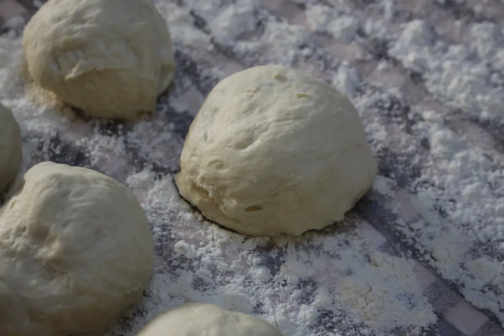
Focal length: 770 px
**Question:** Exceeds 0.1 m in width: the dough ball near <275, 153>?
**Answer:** no

